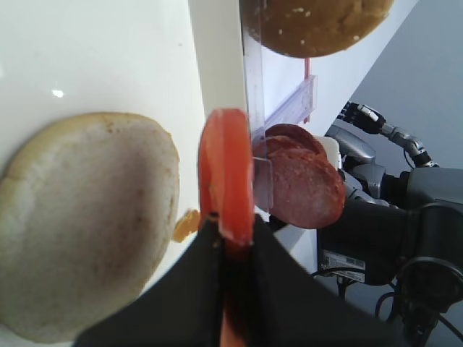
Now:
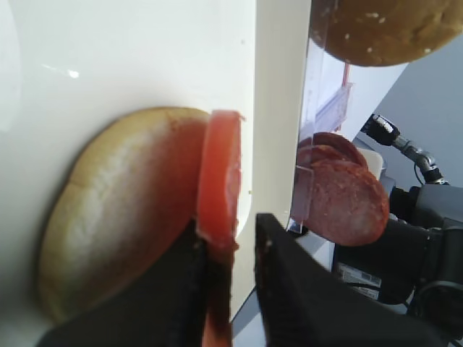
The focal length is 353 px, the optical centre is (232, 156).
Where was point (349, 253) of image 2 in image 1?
[332, 239]
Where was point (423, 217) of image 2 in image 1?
[415, 200]
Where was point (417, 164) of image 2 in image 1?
[406, 149]
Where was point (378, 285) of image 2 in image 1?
[363, 267]
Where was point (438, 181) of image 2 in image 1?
[427, 164]
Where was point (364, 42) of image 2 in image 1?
[296, 35]
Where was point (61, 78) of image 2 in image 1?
out of view
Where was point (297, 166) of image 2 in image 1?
[255, 158]
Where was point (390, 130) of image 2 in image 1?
[375, 118]
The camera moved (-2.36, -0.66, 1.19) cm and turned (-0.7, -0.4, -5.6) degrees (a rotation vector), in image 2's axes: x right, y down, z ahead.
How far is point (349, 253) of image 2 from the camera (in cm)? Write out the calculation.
Same point in image 1: (332, 239)
Lens distortion: small
Without the rotation = (332, 239) rotated by (0.7, 0.4, 5.6) degrees = (326, 244)
Parallax in x = 326 − 349 = -23 px
Pixels from centre = 326 − 232 = 94 px
Depth = (focal length × move right − pixels from centre × move ahead) ÷ parallax = (353 × (-2.36) − 94 × 1.19) ÷ (-23) = (-833.08 − 111.86) ÷ (-23) = -944.94 ÷ (-23) = 41.1 cm
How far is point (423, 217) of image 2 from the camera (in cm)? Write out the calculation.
Same point in image 1: (415, 200)
Lens distortion: small
Without the rotation = (415, 200) rotated by (0.7, 0.4, 5.6) degrees = (413, 214)
Parallax in x = 413 − 423 = -10 px
Pixels from centre = 413 − 232 = 181 px
Depth = (focal length × move right − pixels from centre × move ahead) ÷ parallax = (353 × (-2.36) − 181 × 1.19) ÷ (-10) = (-833.08 − 215.39) ÷ (-10) = -1048.47 ÷ (-10) = 104.8 cm
